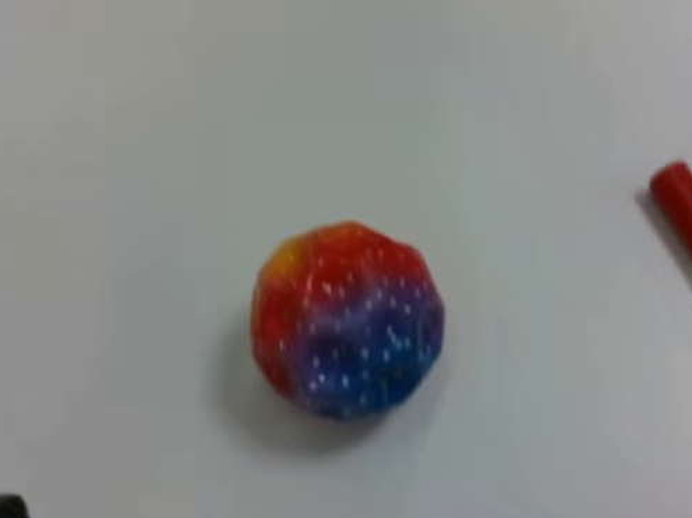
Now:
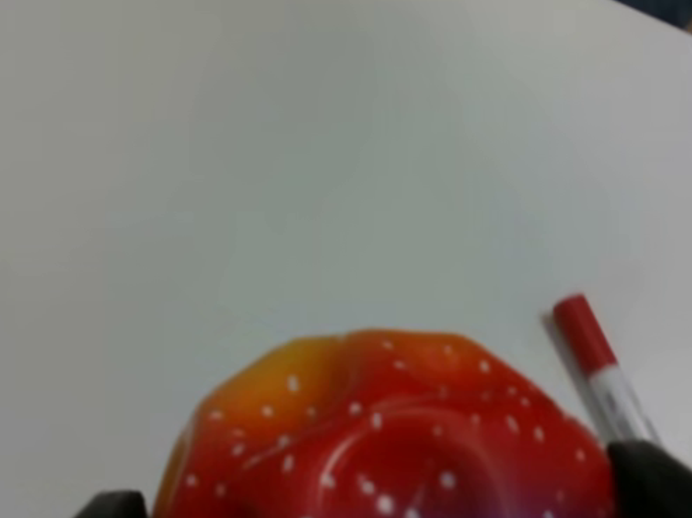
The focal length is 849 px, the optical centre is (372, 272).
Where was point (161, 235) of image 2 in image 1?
[206, 153]
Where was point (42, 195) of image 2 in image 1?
[79, 123]
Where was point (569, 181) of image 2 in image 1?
[657, 43]
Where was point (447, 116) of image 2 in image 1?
out of view
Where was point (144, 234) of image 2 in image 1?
[188, 153]
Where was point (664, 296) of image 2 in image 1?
out of view
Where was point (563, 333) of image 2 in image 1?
[664, 211]
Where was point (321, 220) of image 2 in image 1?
[377, 118]
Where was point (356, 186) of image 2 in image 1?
[413, 78]
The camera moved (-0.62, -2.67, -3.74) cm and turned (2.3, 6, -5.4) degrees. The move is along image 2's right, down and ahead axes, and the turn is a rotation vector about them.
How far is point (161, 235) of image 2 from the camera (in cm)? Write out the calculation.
In image 1: (206, 153)
Lens distortion: small
Without the rotation = (206, 153) rotated by (-2.3, -6, 5.4) degrees = (123, 165)
Parallax in y = 165 - 235 = -70 px
Pixels from centre = 165 - 272 = -107 px
Depth = (focal length * move down - pixels from centre * move ahead) / parallax = (849 * (-2.67) - (-107) * (-3.74)) / (-70) = (-2266.83 - 400.18) / (-70) = -2667.01 / (-70) = 38.1 cm
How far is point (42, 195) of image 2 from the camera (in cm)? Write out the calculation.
In image 1: (79, 123)
Lens distortion: small
Without the rotation = (79, 123) rotated by (-2.3, -6, 5.4) degrees = (-7, 120)
Parallax in y = 120 - 195 = -75 px
Pixels from centre = 120 - 272 = -152 px
Depth = (focal length * move down - pixels from centre * move ahead) / parallax = (849 * (-2.67) - (-152) * (-3.74)) / (-75) = (-2266.83 - 568.48) / (-75) = -2835.31 / (-75) = 37.8 cm
